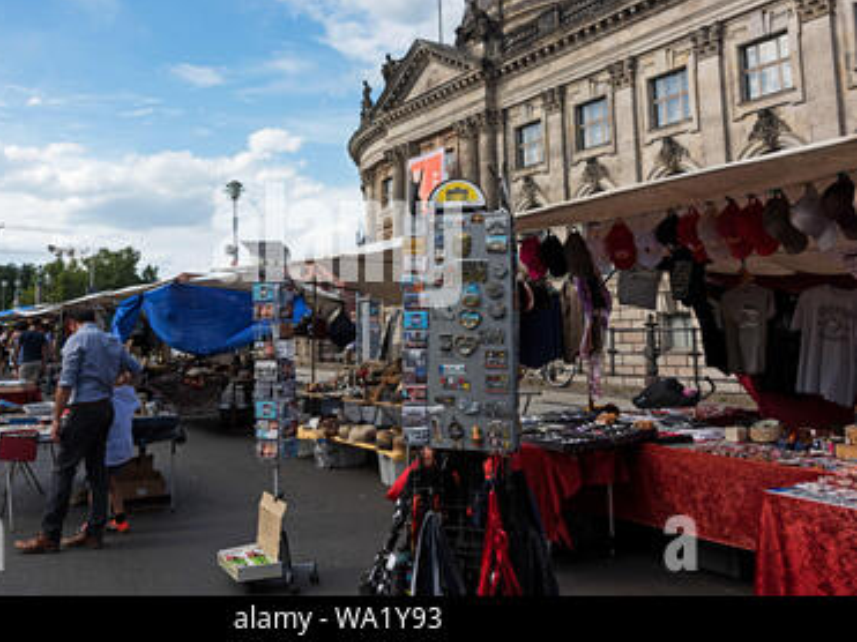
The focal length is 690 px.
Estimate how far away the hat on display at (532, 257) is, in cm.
624.2
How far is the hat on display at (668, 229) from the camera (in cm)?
552.9
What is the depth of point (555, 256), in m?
6.199
